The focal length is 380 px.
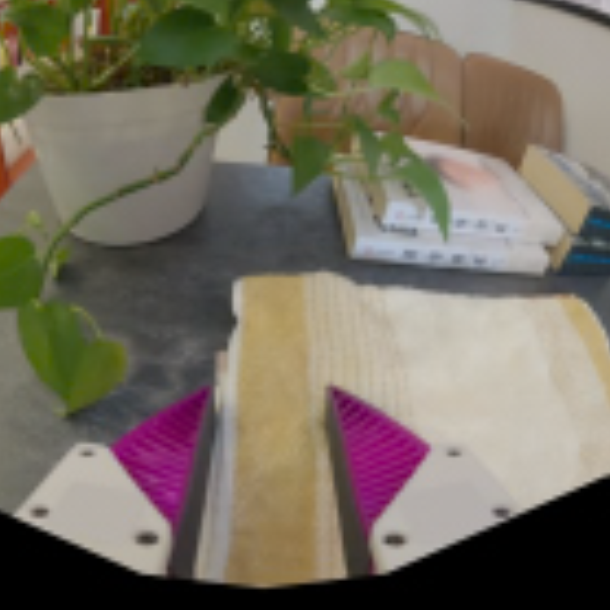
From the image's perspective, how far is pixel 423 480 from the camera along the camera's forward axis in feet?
0.303

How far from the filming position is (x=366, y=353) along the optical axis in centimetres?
23.7

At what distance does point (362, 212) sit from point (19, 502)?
0.333m

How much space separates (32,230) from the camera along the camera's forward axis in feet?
0.886

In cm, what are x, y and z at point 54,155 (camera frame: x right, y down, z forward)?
(-16.8, -9.5, 20.4)

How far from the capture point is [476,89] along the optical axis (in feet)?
2.541

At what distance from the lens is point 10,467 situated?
14.7 centimetres

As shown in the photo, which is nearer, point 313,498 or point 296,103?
point 313,498

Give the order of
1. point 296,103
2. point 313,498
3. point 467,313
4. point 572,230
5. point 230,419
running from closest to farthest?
point 313,498
point 230,419
point 467,313
point 572,230
point 296,103

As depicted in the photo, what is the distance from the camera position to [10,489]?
0.456ft

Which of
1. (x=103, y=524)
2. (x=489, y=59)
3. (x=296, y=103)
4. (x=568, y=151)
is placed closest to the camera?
(x=103, y=524)

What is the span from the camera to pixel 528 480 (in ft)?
0.603

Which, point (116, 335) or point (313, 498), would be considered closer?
point (313, 498)

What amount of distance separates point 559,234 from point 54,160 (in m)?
0.467

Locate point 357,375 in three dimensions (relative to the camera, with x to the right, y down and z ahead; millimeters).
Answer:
(31, 42, 225)

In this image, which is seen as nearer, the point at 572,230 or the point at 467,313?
the point at 467,313

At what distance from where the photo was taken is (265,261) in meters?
0.300

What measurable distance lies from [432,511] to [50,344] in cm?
19.0

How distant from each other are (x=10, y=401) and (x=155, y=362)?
3.86 inches

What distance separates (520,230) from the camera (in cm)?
33.0

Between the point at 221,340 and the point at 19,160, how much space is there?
1970mm

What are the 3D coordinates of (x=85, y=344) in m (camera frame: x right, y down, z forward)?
(-0.117, 0.026, 0.183)

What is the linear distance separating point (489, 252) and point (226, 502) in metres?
0.296
